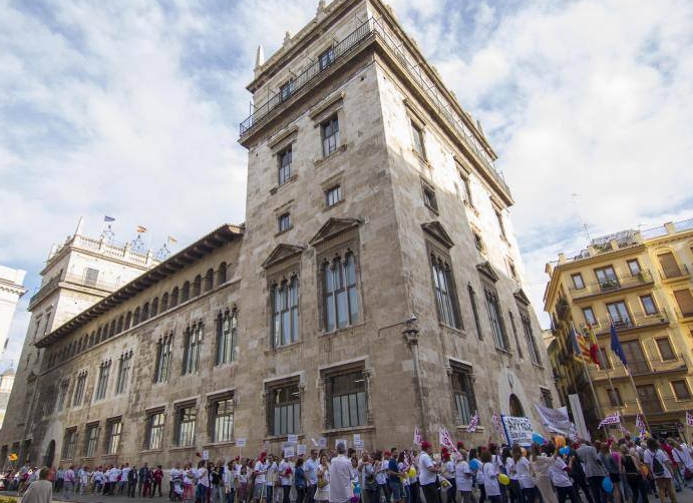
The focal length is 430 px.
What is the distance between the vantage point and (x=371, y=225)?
1740 cm

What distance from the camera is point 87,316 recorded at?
35.7 metres

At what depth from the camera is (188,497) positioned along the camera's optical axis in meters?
19.5

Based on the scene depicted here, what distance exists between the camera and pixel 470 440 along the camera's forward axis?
1520 centimetres

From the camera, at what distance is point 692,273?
35409mm

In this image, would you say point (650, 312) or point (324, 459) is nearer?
point (324, 459)

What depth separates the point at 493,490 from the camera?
10529 millimetres

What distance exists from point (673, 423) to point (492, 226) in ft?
67.3

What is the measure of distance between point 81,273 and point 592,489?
48.0 m

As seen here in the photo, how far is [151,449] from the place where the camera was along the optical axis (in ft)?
76.9

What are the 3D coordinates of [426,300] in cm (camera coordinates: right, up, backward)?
(302, -182, -1630)

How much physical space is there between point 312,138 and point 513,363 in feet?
50.7

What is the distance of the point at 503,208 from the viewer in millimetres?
33044

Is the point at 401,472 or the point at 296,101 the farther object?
the point at 296,101

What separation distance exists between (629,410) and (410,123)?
94.6ft

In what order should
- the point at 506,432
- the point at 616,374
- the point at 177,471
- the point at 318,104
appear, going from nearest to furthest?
the point at 506,432
the point at 177,471
the point at 318,104
the point at 616,374

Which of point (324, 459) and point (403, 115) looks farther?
point (403, 115)

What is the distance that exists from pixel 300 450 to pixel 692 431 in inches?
1239

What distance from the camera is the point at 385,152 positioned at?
59.9 feet

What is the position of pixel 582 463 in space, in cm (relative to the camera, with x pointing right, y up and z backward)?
(560, -504, -1031)

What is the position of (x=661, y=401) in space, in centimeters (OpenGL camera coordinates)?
(2368, -1126, -3259)

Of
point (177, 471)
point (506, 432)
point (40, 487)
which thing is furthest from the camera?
point (177, 471)

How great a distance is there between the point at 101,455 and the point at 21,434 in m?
17.9
